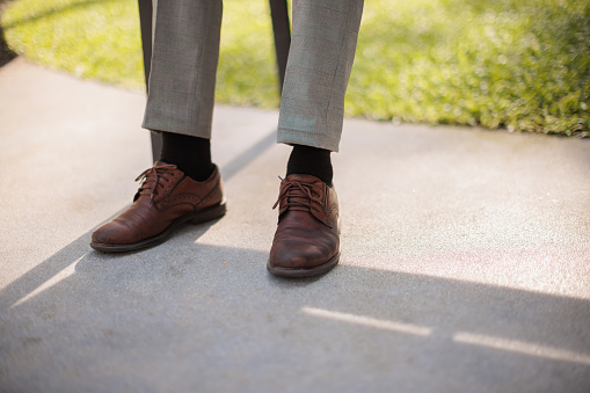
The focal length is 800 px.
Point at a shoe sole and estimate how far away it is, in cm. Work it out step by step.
Location: (166, 233)
Endpoints: (97, 250), (226, 209)
Apparent span = √((226 - 97)² + (250 - 209)²) = 135 px
Physical span ≈ 22.7 cm
Depth = focal length × physical span / apparent span = 800 × 22.7 / 135 = 134.5 cm
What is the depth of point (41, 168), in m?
1.608
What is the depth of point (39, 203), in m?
1.443
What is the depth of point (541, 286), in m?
1.081
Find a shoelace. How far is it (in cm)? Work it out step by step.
Location: (297, 196)
Endpoints: (278, 195), (320, 197)
Apparent span = √((320 - 278)² + (197 - 195)²) = 42 px
Physical span ≈ 6.3 cm
Depth = focal length × physical span / apparent span = 800 × 6.3 / 42 = 120.0 cm
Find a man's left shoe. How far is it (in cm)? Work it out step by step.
Location: (305, 228)
Endpoints: (300, 276), (311, 176)
Apparent span = √((311 - 300)² + (276 - 176)²) = 101 px
Physical span ≈ 14.8 cm
Depth = focal length × physical span / apparent span = 800 × 14.8 / 101 = 117.2 cm
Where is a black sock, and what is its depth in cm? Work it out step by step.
Location: (188, 154)
Endpoints: (162, 137), (212, 172)
Apparent span = √((212 - 162)² + (172 - 137)²) = 61 px
Physical span ≈ 10.0 cm
Depth = focal length × physical span / apparent span = 800 × 10.0 / 61 = 131.1 cm
